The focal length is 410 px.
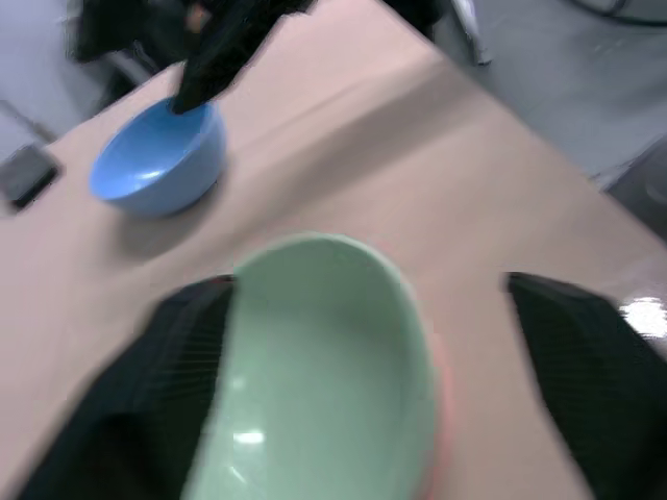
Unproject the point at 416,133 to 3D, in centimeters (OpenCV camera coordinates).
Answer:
(6.4, -9.1, 31.6)

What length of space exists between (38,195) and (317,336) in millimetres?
550

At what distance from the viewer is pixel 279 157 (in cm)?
37.0

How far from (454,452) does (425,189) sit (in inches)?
6.54

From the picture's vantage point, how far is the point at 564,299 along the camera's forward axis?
0.255 ft

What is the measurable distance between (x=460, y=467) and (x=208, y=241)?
0.255 m

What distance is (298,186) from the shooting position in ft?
1.105

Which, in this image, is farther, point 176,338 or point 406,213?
point 406,213

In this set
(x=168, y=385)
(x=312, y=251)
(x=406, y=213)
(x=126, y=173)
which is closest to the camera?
(x=168, y=385)

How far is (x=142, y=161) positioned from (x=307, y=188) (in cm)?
19.9

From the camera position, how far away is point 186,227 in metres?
0.371

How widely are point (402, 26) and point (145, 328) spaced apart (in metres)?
0.423

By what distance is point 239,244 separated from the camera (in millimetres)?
329

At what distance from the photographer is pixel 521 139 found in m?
0.269

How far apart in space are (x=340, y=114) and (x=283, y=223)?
0.122 m

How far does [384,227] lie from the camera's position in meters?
0.277

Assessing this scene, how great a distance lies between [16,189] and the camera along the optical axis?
22.74 inches

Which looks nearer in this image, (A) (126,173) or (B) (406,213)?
(B) (406,213)

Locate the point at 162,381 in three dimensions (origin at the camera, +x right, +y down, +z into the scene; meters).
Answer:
(-0.026, 0.020, 0.062)

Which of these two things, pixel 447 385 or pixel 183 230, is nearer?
pixel 447 385

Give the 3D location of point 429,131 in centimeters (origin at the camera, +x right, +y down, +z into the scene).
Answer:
(7.3, -9.2, 31.1)

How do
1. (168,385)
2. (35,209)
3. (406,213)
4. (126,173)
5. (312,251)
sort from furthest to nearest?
(35,209) > (126,173) > (406,213) > (312,251) > (168,385)

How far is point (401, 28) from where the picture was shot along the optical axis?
0.404 metres
